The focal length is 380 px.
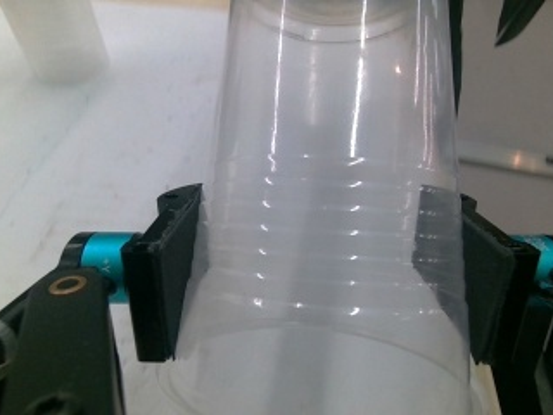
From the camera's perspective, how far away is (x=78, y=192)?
268 mm

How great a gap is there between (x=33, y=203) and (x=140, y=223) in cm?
7.9

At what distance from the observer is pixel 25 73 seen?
0.363m

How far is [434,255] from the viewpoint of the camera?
6.8 centimetres

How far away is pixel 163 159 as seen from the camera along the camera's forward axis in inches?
11.60

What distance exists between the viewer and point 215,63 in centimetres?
39.5

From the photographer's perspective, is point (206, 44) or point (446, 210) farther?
point (206, 44)

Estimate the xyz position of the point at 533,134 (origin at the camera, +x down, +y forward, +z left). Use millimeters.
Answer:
(-277, 1397, -967)

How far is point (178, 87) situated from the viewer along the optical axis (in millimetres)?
361

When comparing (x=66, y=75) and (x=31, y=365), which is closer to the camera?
(x=31, y=365)

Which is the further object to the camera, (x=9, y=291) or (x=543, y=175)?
(x=543, y=175)

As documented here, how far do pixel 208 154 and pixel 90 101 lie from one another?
0.133 meters

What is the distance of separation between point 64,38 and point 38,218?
0.177m

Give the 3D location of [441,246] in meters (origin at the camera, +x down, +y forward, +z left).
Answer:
(0.007, 0.068, -0.030)

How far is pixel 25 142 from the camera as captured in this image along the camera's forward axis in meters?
0.300

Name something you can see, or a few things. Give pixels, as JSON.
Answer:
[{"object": "cup", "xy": [334, 215]}]

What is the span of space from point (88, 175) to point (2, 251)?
0.076m

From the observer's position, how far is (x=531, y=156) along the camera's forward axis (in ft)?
4.410
